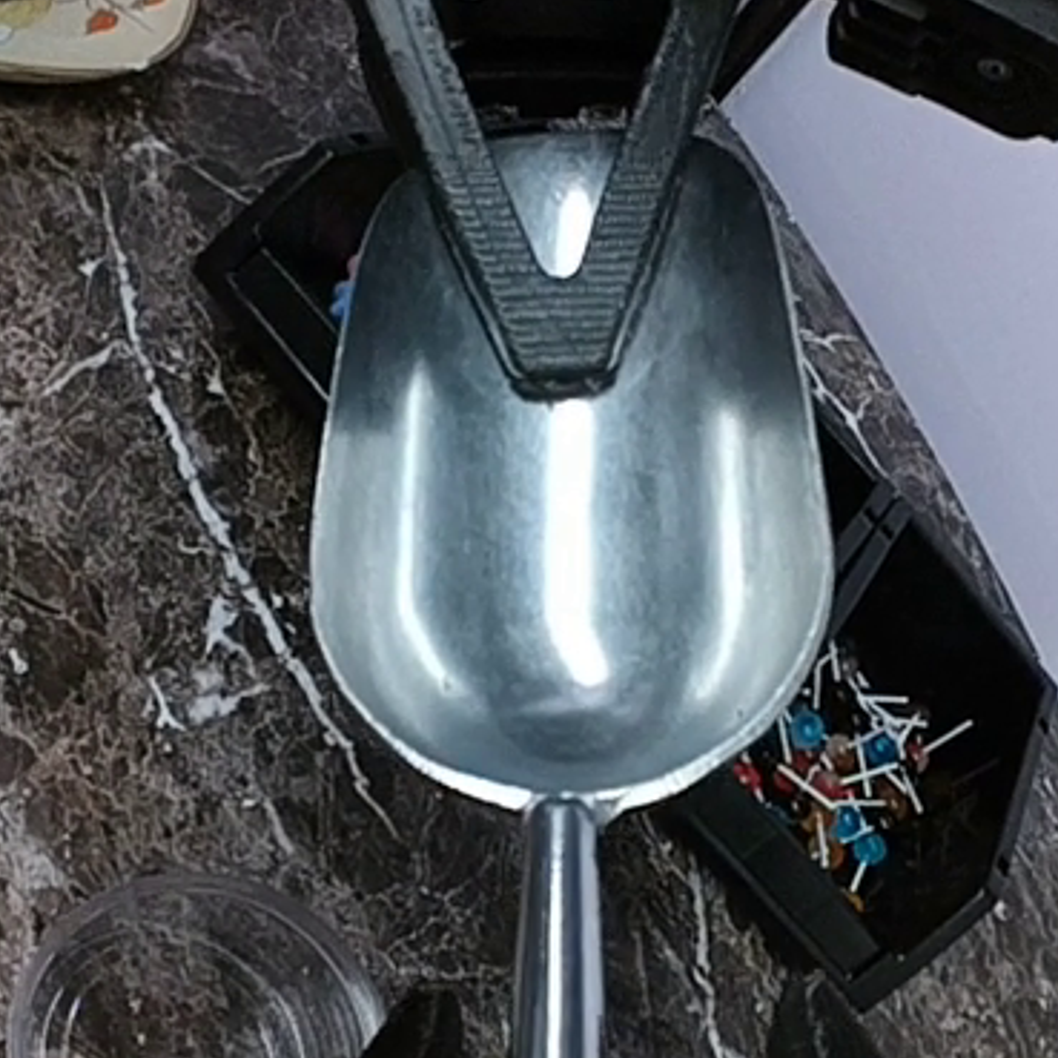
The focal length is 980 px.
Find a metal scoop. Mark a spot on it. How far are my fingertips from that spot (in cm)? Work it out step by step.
Where the fingertips would meet: at (619, 1022), depth: about 9.4 cm
Metal scoop: at (569, 594), depth: about 14.3 cm
Ahead = object depth - fingertip depth = 14.3 - 9.4 = 4.9 cm
Right of the fingertips: about -0.7 cm
Down from the fingertips: about -4.2 cm
Total distance = sqrt(ahead^2 + right^2 + down^2) = sqrt(4.9^2 + (-0.7)^2 + (-4.2)^2) = 6.5 cm
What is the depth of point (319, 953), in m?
0.251
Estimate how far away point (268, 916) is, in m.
0.249
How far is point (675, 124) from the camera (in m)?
0.139
